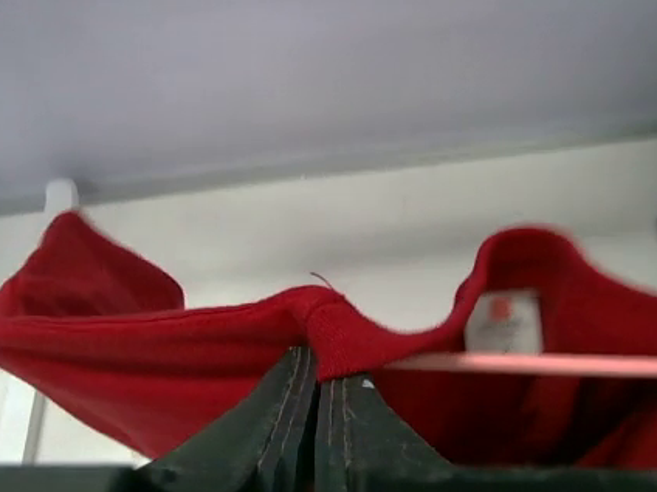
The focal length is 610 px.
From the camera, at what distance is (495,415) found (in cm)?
17.2

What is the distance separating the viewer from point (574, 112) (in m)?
0.69

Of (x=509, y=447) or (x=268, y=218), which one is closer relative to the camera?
(x=509, y=447)

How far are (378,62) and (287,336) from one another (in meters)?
0.51

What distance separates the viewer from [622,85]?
66.3 centimetres

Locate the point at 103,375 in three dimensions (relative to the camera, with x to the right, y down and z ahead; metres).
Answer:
(-0.061, 0.035, 0.162)

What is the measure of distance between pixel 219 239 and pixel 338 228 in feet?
0.43

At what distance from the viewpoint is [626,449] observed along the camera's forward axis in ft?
0.52

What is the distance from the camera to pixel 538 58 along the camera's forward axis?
617 mm

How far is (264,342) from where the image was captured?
0.15m

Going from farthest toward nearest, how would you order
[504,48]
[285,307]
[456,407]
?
[504,48]
[456,407]
[285,307]

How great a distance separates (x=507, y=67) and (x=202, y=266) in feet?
1.24

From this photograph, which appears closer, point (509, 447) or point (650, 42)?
point (509, 447)

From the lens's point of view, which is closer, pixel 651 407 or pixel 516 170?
pixel 651 407

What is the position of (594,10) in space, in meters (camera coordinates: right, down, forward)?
(0.249, -0.220, 0.573)

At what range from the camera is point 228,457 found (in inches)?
3.11

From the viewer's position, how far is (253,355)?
151 millimetres

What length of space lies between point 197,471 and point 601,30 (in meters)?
0.64

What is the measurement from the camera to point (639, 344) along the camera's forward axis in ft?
0.51

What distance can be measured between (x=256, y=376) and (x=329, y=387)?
41mm

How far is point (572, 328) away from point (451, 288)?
1.469 feet

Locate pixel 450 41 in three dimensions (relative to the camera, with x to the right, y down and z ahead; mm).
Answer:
(116, -195, 590)

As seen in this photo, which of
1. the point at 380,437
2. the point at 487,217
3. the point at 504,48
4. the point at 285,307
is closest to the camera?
the point at 380,437
